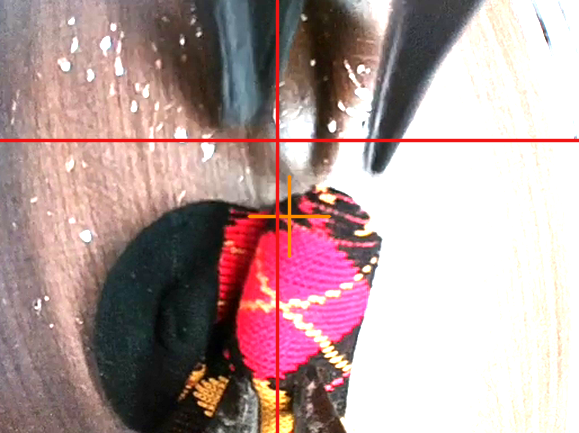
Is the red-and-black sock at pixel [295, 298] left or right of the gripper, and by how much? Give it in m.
0.004 to the right
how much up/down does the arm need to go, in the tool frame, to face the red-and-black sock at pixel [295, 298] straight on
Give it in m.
0.032 up
